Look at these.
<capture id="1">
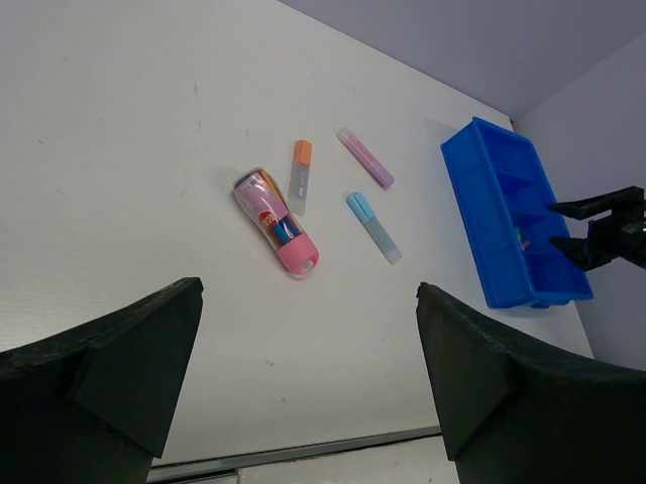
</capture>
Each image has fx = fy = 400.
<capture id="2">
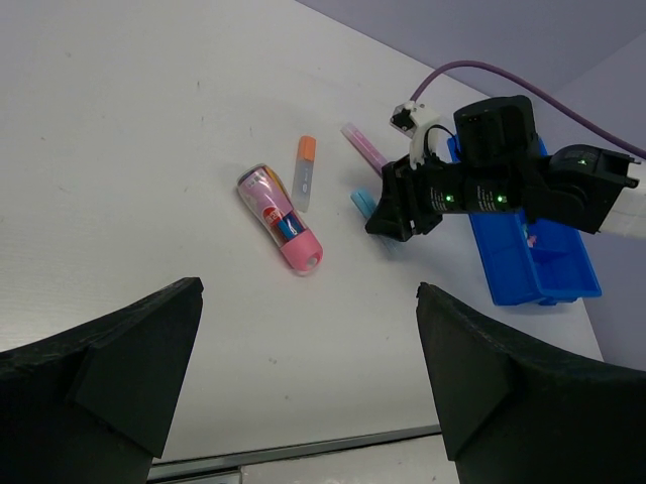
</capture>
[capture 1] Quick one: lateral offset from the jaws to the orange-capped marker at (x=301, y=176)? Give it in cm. Left: 2.6cm.
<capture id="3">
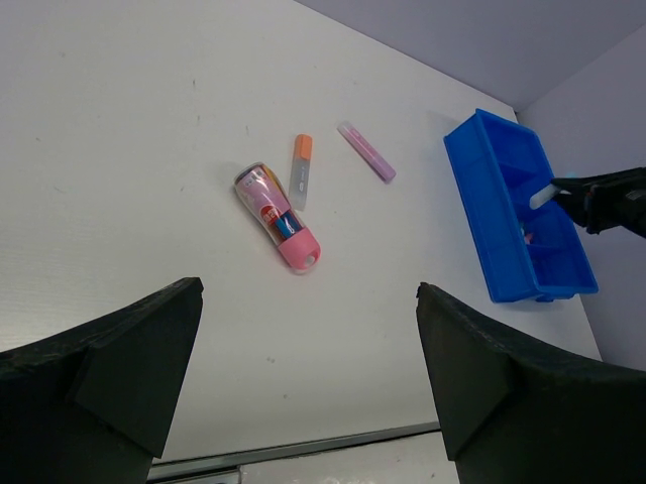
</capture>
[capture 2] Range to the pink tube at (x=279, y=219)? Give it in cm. Approx. 45.1cm.
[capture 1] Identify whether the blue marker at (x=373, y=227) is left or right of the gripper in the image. Right.
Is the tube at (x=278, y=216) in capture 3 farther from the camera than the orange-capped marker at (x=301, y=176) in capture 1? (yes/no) No.
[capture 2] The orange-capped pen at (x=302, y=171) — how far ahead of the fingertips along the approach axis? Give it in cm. Approx. 33.0cm.
